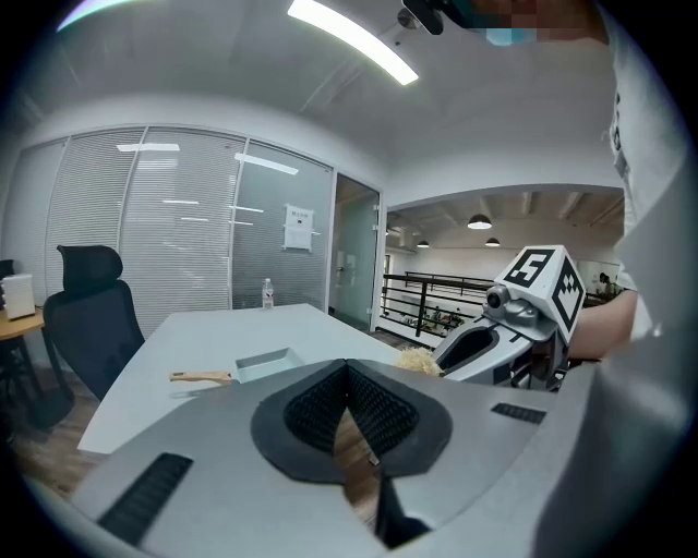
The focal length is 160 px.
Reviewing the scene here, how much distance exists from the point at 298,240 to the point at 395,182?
1.649 m

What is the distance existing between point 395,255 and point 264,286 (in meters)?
2.844

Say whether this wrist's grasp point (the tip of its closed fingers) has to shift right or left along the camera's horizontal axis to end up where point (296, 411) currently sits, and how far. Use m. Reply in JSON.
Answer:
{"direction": "left", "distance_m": 0.029}

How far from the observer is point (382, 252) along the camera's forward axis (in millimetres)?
2167

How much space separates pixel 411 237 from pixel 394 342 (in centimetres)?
209.3

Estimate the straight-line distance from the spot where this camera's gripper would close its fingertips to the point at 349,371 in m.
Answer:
0.014

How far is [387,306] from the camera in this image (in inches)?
95.69

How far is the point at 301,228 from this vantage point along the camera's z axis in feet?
4.929

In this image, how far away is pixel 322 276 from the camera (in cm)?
168.9

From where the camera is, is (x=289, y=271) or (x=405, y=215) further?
(x=405, y=215)

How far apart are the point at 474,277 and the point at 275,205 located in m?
3.135

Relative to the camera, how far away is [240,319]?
0.717 metres

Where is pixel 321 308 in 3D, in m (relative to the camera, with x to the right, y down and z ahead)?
(-0.236, 0.312, 1.722)

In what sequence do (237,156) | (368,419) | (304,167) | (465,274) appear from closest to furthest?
1. (368,419)
2. (237,156)
3. (304,167)
4. (465,274)

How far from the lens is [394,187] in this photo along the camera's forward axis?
6.840ft

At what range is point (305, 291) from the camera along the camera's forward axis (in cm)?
160.2

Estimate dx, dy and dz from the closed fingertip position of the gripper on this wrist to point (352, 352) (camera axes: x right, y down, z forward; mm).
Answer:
(24, 190, 410)

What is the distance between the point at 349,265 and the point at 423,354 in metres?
2.106

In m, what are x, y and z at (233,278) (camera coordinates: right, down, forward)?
(-0.914, -0.012, 1.225)

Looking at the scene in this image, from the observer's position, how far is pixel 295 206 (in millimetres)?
1440

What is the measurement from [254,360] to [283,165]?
162.9 centimetres

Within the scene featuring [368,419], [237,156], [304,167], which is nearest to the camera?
[368,419]

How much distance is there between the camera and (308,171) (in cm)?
145.7

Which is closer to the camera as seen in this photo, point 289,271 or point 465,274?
point 289,271

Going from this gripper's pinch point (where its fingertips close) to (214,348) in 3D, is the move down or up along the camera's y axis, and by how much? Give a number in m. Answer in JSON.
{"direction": "down", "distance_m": 0.175}

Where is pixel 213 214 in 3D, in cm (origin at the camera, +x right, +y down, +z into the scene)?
(-104.9, -53.2, 106.6)

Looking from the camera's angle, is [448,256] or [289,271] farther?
[448,256]
